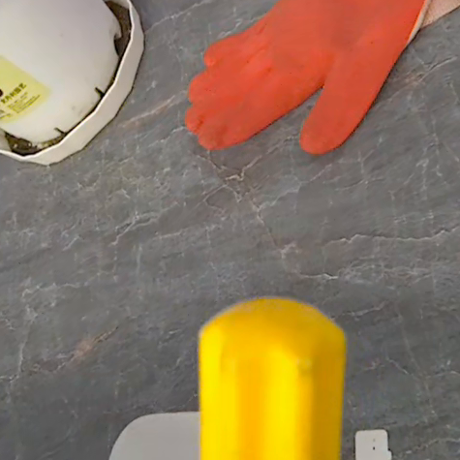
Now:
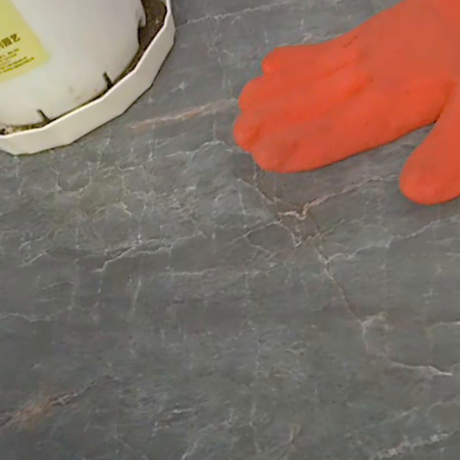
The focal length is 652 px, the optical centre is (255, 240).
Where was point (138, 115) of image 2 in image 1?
[125, 116]
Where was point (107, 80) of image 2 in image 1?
[98, 93]
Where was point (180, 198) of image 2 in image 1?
[160, 178]
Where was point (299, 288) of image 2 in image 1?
[241, 232]
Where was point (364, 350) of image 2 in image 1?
[283, 269]
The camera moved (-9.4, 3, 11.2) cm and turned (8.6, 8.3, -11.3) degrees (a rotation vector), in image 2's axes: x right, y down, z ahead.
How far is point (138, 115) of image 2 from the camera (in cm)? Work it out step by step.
Same point in image 1: (125, 116)
Lens distortion: small, but non-square pixels can throw off triangulation
Estimated depth ~ 40.0 cm
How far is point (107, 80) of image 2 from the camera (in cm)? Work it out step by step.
Same point in image 1: (98, 93)
Lens distortion: small, but non-square pixels can throw off triangulation
Estimated depth ~ 40.9 cm
